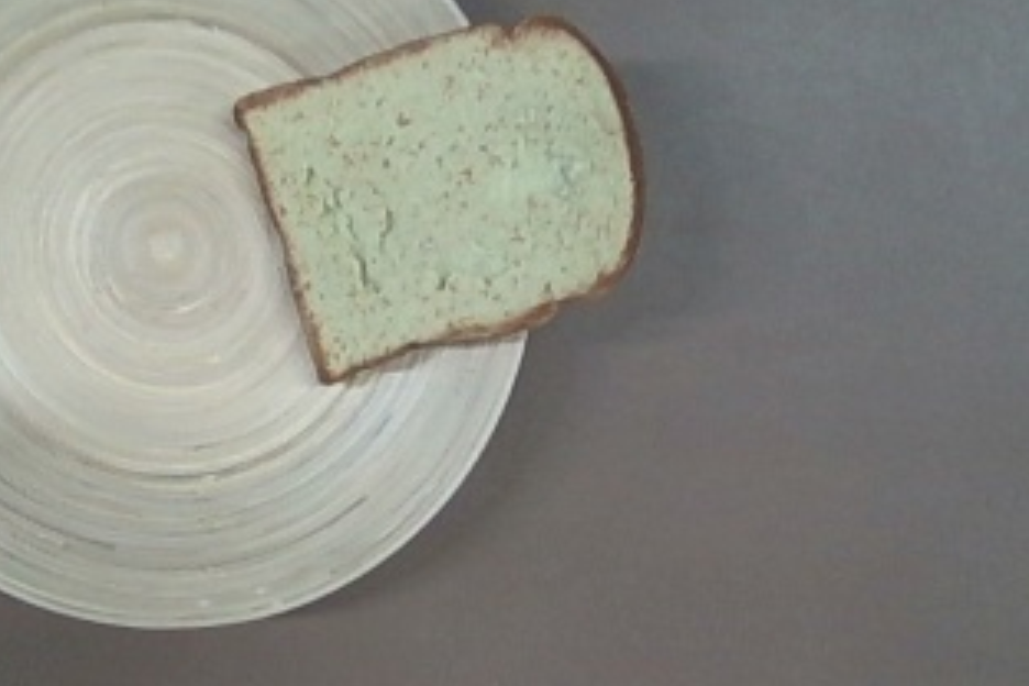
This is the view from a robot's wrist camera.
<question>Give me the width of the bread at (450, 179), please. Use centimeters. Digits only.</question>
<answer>14.1</answer>
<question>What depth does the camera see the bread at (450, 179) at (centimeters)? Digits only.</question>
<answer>47.5</answer>
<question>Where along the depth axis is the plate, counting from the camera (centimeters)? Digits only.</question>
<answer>52.9</answer>
